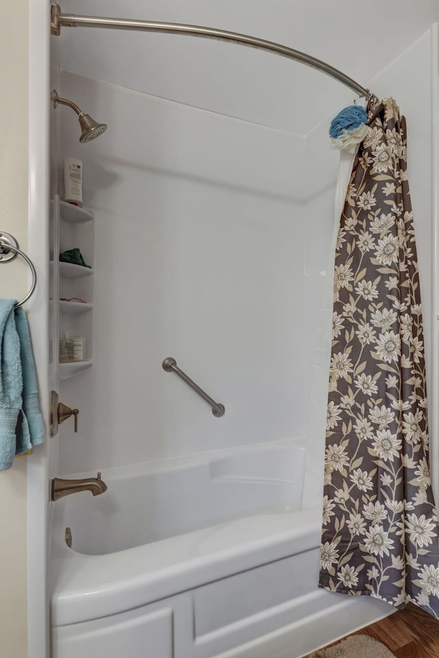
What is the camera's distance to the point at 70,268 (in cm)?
155

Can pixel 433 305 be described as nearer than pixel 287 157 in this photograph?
Yes

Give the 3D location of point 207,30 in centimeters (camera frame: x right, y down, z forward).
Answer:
(-4, -89, 107)

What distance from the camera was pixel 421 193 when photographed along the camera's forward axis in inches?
57.8

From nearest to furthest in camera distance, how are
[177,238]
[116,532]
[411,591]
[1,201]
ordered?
1. [1,201]
2. [411,591]
3. [116,532]
4. [177,238]

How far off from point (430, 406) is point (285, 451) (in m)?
0.90

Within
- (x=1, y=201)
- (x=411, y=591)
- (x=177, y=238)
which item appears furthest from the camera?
(x=177, y=238)

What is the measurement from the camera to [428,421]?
4.61 feet

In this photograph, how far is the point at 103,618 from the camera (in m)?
0.98

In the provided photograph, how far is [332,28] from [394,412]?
5.09 feet

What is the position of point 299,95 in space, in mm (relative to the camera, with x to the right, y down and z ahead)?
(418, -1222, 1872)

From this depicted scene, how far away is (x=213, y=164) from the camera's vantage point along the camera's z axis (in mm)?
2020

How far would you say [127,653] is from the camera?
1.00m

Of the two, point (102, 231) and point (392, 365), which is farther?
point (102, 231)

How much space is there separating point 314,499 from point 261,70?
195cm

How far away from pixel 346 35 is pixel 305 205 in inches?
35.0

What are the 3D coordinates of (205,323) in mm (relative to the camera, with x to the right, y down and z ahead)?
(-78, -32, 1992)

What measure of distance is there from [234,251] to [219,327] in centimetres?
45

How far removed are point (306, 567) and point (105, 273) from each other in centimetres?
151

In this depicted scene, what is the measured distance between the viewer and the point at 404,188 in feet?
4.71

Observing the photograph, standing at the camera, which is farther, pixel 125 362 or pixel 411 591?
pixel 125 362

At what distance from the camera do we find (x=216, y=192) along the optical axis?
6.63ft

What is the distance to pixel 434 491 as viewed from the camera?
4.56ft
